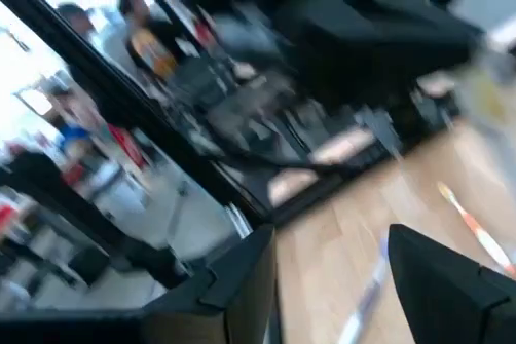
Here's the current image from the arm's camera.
[request] The toothbrush at pixel (496, 253), relative to the gripper: left side or right side? Tell me briefly.
[reply] The toothbrush at pixel (496, 253)? right.
[request] To point directly at the toothbrush at pixel (496, 253), which way does the arm need to shift in the wrist camera view, upward or downward? Answer in a sentence.
[reply] Go down.
[request] gripper pushed 10 cm where it points... still short of the toothbrush at pixel (496, 253)? True or false?
[reply] true
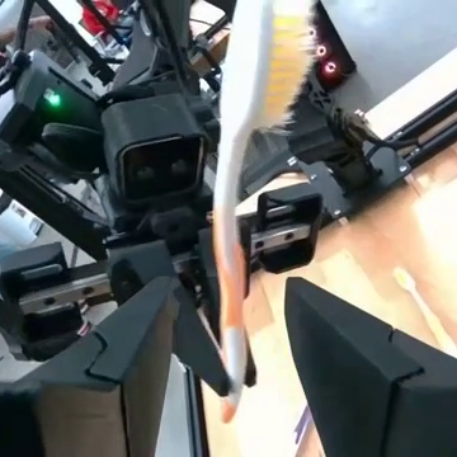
[request] To point directly at the toothbrush at pixel (268, 57), which way does the arm need to shift in the wrist camera view, upward or downward? Answer in a sentence.
[reply] Go up.
